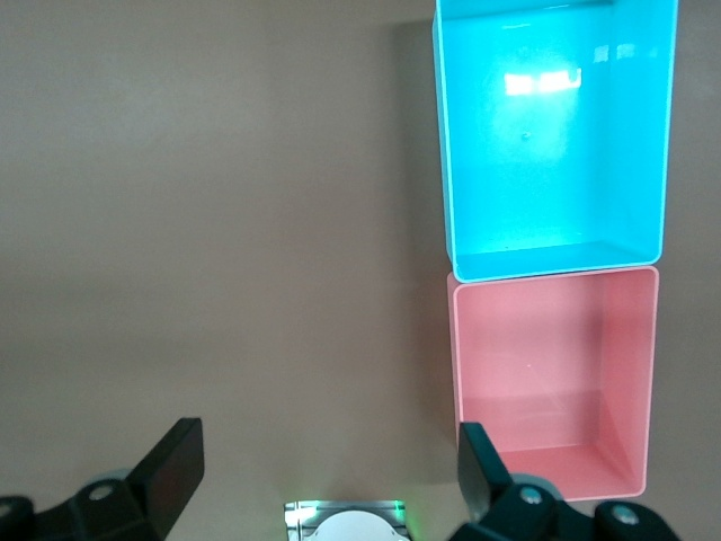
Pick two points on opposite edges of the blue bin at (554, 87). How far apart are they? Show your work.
Physical size ≈ 24.3 cm
Edges: (441, 141), (668, 141)
Size in the image = 668 - 441 = 227 px
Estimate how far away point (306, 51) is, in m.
0.541
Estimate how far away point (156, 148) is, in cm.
57.1
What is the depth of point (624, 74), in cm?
51.6
